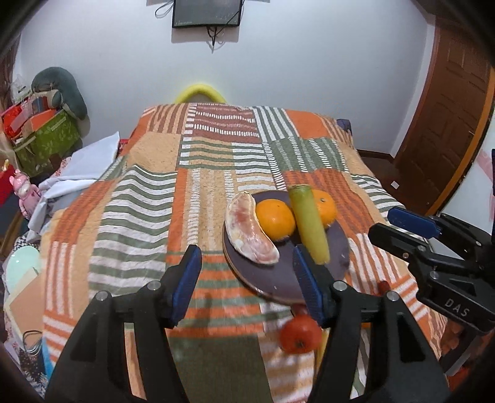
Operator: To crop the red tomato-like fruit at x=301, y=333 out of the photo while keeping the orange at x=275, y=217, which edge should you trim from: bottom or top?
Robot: bottom
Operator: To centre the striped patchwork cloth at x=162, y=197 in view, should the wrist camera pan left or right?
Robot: left
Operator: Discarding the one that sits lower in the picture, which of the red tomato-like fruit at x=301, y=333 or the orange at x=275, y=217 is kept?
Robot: the orange
